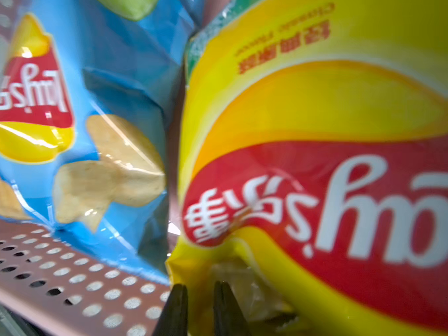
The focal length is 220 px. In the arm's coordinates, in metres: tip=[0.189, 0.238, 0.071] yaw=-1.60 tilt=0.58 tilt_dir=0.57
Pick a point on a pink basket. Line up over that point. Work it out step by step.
Pink basket: pixel (92, 304)
Where the gripper would land: (197, 295)
Gap right in the picture ≈ -0.082 m
Gap up in the picture ≈ -0.032 m
Picture right, in the arm's axes = (cos(yaw), sin(yaw)) = (cos(-1.60), sin(-1.60)) = (-0.029, -1.000)
Picture up, in the arm's axes = (-sin(yaw), cos(yaw)) = (1.000, -0.029)
Move = gap right * picture right + gap up * picture up = -0.082 * (-0.029, -1.000) + (-0.032) * (1.000, -0.029) = (-0.030, 0.083) m
Target = tip + move = (0.189, 0.238) + (-0.030, 0.083) = (0.159, 0.321) m
Length of the move = sqrt((-0.030)^2 + 0.083^2) = 0.088 m
Lined up already (within 0.02 m)? 0.088 >= 0.02, so no
